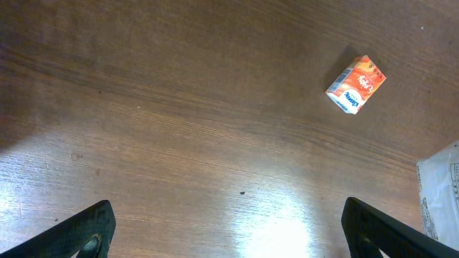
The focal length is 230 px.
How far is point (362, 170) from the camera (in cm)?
42.0
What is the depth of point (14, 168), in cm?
30.0
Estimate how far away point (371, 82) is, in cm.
34.8
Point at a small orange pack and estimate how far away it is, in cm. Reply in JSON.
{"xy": [362, 78], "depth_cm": 34.6}
